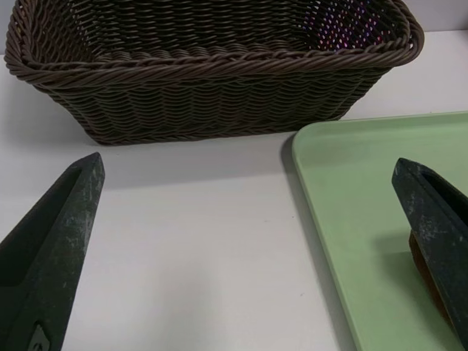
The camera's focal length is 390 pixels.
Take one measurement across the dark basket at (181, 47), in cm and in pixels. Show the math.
True size ≈ 28.3 cm
Edge pixels: (6, 51), (419, 51)
Apparent size = 419 - 6 = 413 px
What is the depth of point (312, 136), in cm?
34.6
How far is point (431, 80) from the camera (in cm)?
41.6
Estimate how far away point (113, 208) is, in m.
0.302
